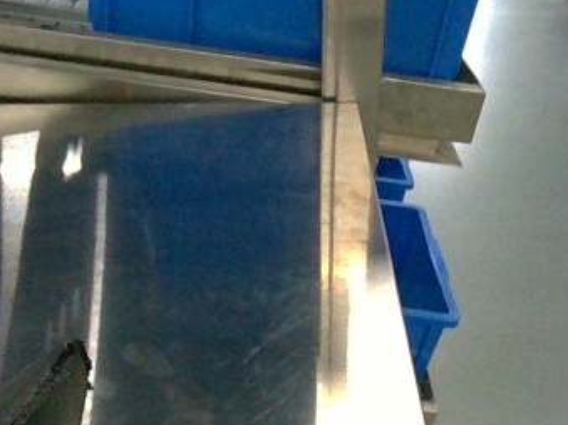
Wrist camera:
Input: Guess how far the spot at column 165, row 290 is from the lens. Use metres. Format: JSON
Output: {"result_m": 0.450}
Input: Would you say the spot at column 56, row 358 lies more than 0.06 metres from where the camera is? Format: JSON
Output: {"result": true}
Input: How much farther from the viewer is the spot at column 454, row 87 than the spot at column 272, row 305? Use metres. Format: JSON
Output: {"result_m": 0.355}
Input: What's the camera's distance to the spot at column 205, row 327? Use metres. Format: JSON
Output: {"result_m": 0.417}
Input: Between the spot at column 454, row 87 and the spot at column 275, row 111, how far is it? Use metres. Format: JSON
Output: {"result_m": 0.227}
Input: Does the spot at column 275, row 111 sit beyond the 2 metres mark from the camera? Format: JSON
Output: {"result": false}
